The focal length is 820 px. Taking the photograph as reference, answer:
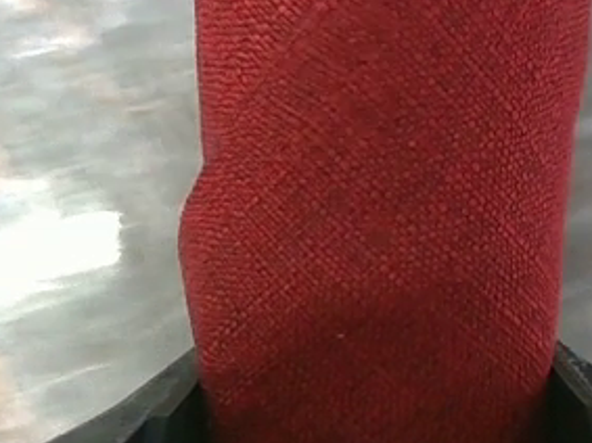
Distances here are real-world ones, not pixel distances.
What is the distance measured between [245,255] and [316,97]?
0.023 metres

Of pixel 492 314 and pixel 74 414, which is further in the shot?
pixel 74 414

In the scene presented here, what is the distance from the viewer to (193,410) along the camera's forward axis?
0.122 meters

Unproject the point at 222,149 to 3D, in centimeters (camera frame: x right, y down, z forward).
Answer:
(-0.9, -0.9, 10.7)

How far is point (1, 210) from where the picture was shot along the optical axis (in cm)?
14.6

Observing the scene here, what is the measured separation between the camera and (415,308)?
0.107m

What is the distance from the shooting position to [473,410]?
112 mm

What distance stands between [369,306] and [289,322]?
0.011m

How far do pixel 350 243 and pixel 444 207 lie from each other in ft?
0.043

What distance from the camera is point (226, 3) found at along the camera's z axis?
0.105 metres

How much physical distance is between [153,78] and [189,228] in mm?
37

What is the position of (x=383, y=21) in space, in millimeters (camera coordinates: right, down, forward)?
(11, -24, 98)

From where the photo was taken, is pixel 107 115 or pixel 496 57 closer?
pixel 496 57

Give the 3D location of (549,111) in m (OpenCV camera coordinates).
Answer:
(0.034, -0.015, 0.109)

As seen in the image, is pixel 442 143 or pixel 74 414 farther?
pixel 74 414

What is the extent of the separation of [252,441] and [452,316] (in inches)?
1.29

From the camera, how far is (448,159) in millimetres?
104

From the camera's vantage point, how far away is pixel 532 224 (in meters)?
0.111

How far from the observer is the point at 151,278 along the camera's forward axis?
0.151m

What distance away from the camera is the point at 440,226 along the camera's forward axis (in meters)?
0.105

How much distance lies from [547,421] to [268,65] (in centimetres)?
6.9
